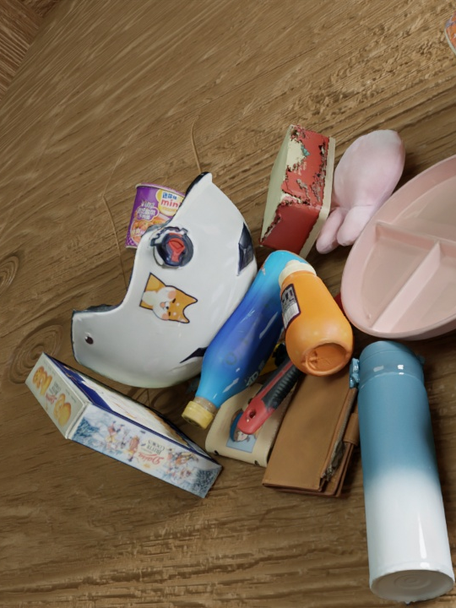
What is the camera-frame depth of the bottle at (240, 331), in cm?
85.9
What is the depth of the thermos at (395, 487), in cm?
64.6
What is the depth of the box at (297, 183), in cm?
93.4
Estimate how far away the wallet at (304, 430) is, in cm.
75.6
